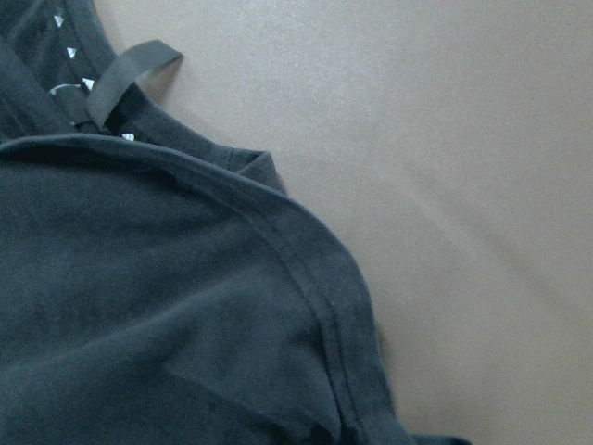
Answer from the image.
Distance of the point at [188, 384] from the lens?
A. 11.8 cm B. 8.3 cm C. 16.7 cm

C

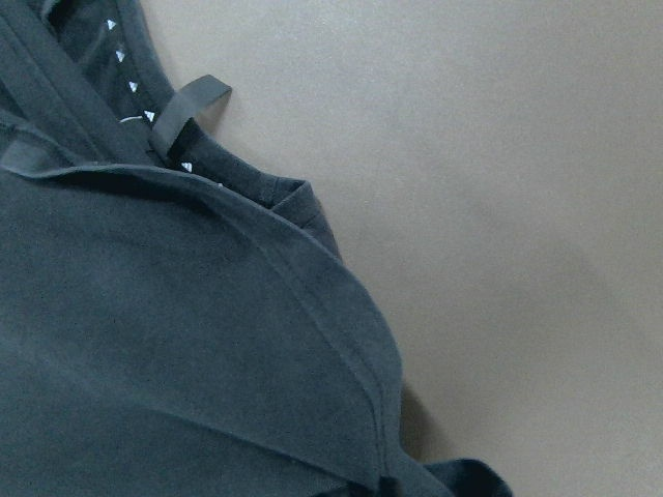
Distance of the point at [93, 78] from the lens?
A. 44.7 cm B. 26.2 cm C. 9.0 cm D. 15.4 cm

B

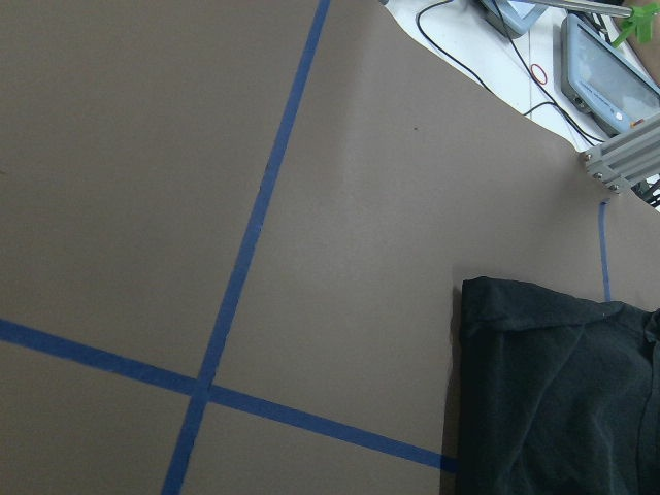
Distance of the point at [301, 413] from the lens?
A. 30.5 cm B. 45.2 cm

A

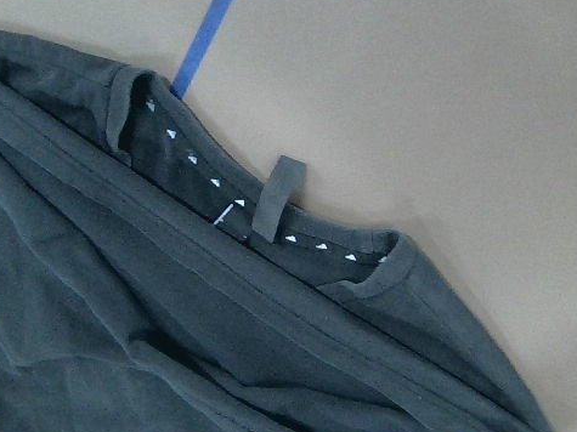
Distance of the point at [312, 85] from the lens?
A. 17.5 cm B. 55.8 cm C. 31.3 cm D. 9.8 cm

C

